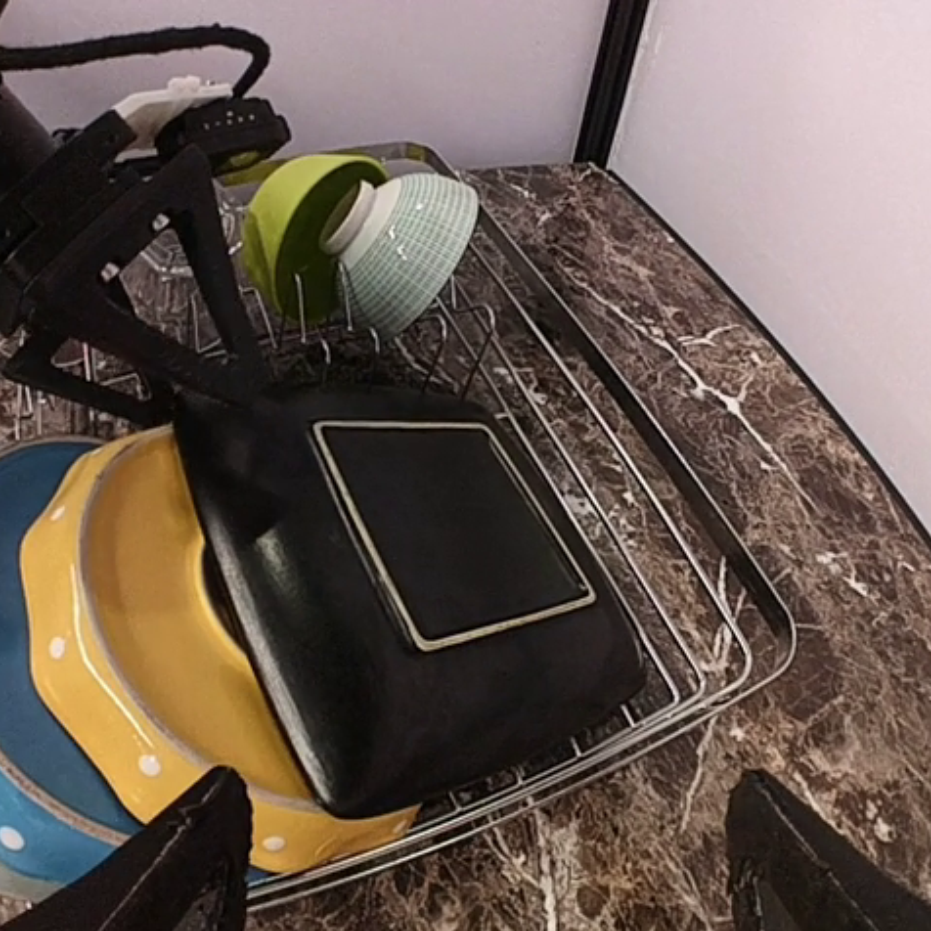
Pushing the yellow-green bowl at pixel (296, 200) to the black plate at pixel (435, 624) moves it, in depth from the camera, closer
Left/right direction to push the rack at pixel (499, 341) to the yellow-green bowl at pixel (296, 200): left.
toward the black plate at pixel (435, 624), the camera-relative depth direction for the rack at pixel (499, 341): closer
